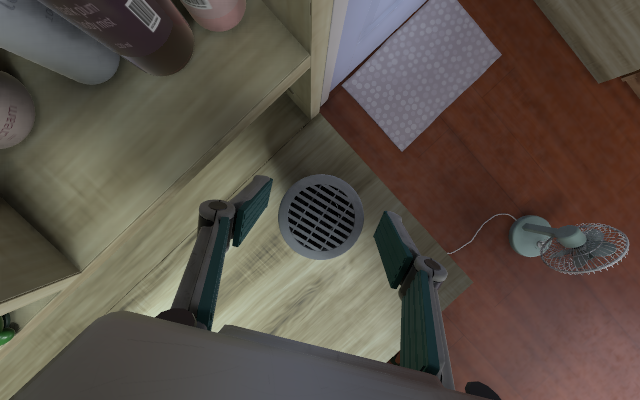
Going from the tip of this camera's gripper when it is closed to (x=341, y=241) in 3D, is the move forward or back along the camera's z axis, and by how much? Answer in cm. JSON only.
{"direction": "forward", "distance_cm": 2.5}

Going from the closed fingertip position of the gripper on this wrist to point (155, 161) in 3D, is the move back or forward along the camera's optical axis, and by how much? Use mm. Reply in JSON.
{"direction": "back", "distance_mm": 21}

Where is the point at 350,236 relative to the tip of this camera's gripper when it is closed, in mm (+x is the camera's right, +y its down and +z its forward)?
(20, 16, 13)

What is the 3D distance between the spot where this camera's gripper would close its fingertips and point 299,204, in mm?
23

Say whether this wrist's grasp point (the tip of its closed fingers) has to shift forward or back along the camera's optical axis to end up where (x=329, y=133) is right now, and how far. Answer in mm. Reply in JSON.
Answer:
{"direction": "forward", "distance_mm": 133}

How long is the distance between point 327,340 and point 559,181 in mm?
1362

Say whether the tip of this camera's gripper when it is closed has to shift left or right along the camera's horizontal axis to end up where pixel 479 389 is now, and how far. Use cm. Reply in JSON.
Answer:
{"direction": "right", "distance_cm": 3.4}

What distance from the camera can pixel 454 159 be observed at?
107.5 centimetres

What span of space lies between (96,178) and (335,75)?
34.84 inches

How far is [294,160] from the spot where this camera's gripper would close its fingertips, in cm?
15.1

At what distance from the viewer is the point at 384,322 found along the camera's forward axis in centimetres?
32.4

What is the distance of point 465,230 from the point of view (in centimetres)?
109.8

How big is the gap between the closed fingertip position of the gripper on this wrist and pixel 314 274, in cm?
16.7

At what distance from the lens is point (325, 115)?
3.411 ft

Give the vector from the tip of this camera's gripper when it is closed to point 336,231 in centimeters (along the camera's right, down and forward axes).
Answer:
(1.1, 1.4, 3.3)

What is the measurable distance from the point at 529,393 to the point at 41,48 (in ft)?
6.054

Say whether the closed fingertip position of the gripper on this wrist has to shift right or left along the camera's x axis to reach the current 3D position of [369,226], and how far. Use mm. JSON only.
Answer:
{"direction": "right", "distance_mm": 61}

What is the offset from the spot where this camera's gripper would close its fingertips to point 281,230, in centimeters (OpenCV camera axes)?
(-3.2, 1.1, 1.0)

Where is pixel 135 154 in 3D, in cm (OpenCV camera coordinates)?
(-11.5, -2.8, 15.1)

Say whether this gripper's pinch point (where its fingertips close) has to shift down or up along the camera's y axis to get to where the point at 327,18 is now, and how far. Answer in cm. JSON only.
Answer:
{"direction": "up", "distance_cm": 10.9}
